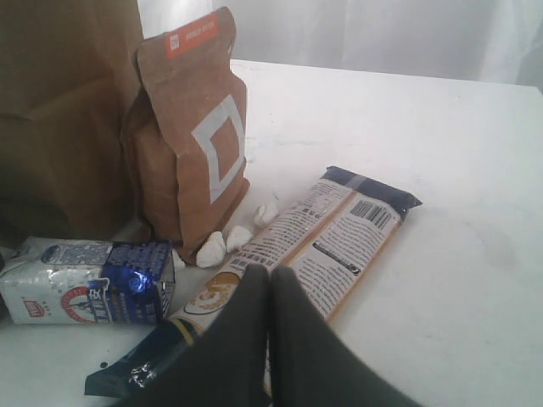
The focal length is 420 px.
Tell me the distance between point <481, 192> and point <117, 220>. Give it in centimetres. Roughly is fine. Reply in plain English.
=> About 37 cm apart.
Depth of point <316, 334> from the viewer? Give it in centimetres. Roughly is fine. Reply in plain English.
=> Estimated at 8 cm.
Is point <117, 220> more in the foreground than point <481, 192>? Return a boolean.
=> True
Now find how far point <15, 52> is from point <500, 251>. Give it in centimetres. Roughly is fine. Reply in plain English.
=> About 40 cm, straight-line.
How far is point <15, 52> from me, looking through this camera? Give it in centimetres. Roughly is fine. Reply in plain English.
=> Roughly 26 cm from the viewpoint.
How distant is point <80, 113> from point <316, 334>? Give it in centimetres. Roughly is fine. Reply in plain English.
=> Roughly 29 cm in a straight line.
